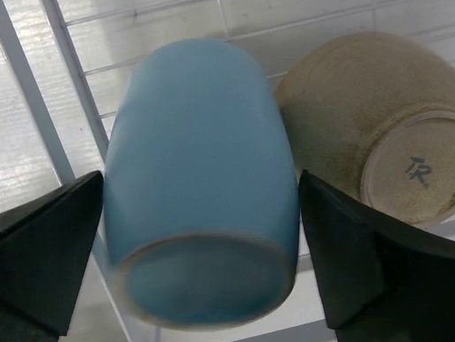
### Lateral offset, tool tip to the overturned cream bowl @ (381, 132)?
3.0 inches right

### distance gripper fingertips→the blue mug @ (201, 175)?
around 1.4 inches

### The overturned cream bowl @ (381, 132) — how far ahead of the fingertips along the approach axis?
around 0.5 inches

